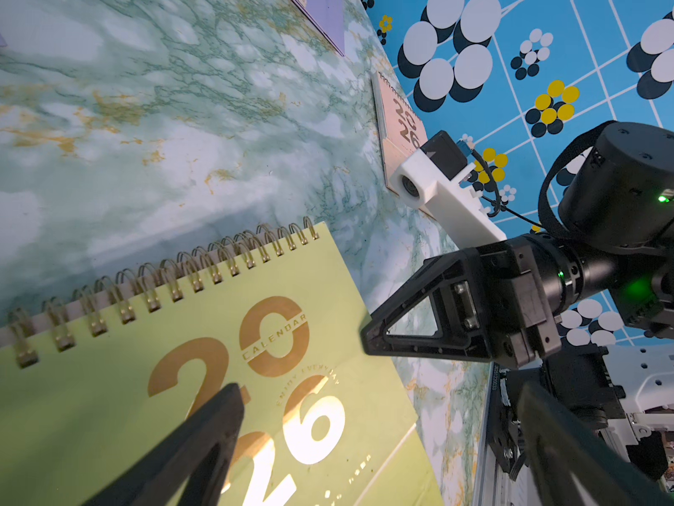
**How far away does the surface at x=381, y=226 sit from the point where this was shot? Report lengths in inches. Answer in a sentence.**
The surface at x=381, y=226 sits 13.3 inches from the camera.

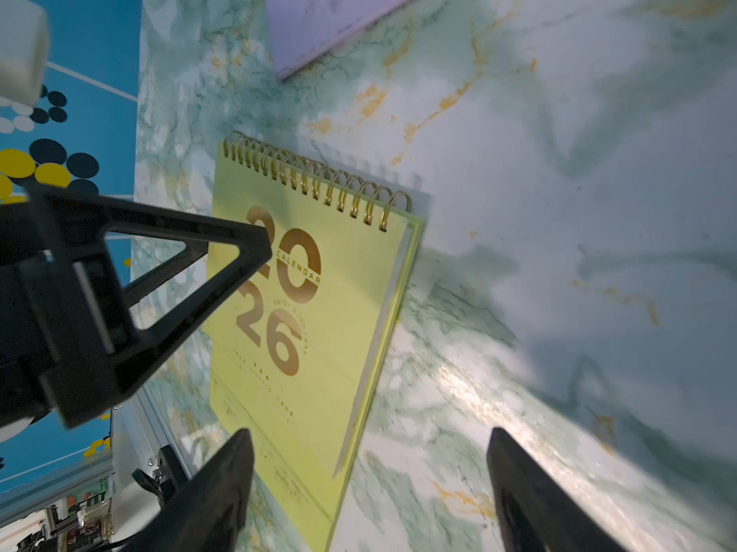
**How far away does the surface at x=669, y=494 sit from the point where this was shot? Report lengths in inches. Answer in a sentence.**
The surface at x=669, y=494 sits 3.7 inches from the camera.

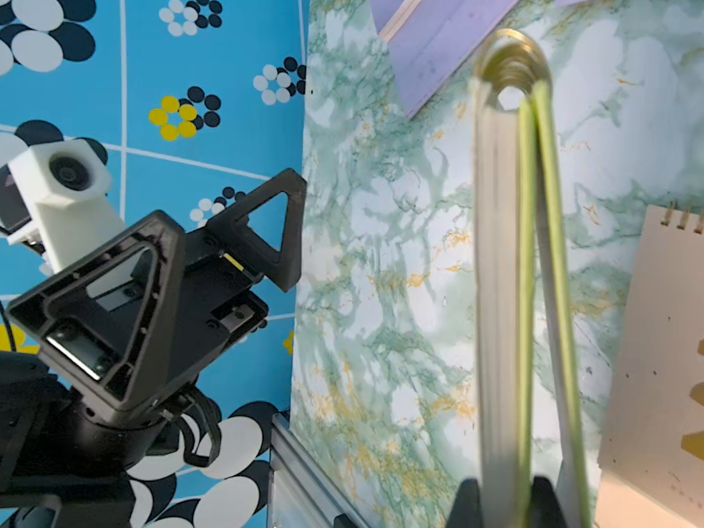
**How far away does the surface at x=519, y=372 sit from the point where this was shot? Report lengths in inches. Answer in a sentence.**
The surface at x=519, y=372 sits 2.9 inches from the camera.

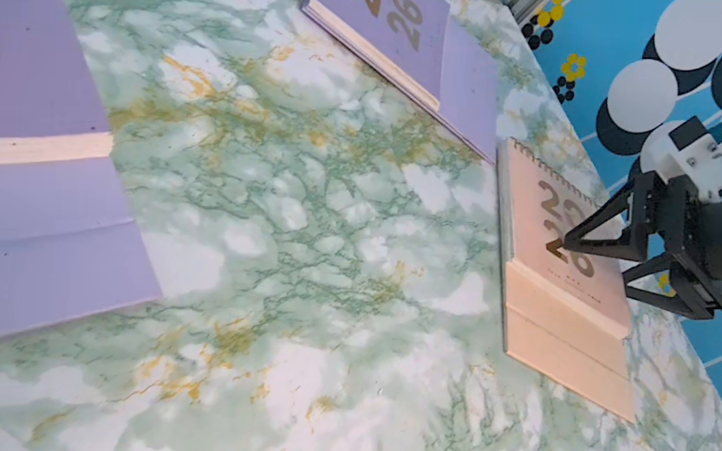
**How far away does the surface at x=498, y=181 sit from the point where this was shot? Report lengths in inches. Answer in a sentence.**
The surface at x=498, y=181 sits 21.2 inches from the camera.

